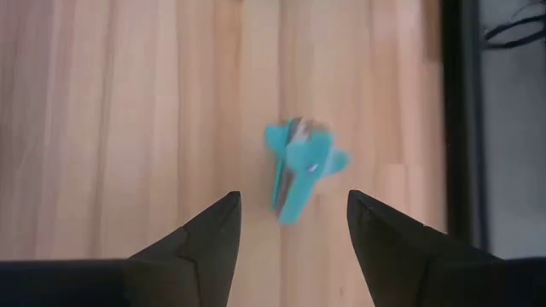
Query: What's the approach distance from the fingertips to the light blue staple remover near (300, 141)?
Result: 0.9 inches.
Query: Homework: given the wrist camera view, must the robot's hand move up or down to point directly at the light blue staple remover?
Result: Up.
